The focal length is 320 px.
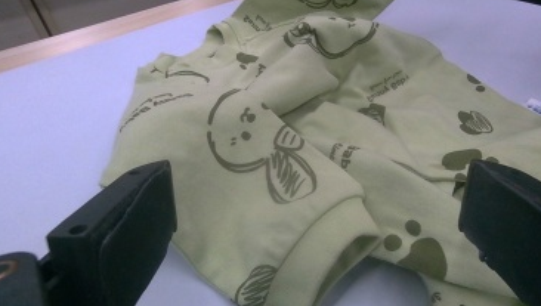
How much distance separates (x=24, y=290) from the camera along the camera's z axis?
53 millimetres

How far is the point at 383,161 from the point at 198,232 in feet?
0.328

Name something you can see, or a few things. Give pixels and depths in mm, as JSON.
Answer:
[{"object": "folded cuff", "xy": [325, 257], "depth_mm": 130}, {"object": "fabric", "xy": [385, 89], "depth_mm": 256}]

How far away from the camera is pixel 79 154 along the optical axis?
216 millimetres

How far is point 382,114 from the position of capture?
0.757 ft

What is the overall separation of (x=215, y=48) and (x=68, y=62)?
135 millimetres

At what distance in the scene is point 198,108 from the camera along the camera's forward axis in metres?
0.189

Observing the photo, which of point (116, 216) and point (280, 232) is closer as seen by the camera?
point (116, 216)

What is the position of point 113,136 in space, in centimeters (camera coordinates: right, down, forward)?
(-11.0, -1.1, 22.8)

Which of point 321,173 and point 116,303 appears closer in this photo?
point 116,303

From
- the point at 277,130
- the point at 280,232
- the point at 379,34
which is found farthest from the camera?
the point at 379,34

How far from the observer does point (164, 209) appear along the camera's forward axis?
0.089 meters

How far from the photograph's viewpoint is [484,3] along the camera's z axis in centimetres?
39.9

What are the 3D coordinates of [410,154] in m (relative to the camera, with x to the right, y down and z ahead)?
(0.089, 0.001, 0.201)

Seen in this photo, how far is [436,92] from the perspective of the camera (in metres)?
0.253

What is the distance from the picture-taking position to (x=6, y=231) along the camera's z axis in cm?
17.7

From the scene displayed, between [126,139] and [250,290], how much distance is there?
0.102 metres

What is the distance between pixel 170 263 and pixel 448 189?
6.01 inches
